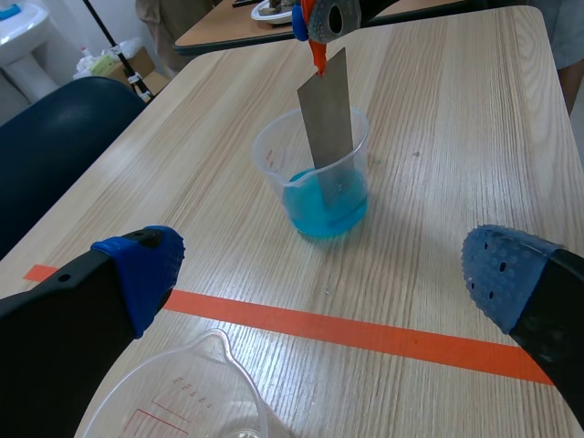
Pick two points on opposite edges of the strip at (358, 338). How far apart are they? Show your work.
True size ≈ 1.8 cm
Edge pixels: (357, 347), (362, 322)
Apparent size = √((362 − 357)² + (347 − 322)²) = 25 px
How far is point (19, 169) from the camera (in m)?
0.531
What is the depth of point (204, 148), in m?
0.482
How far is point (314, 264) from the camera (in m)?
0.307
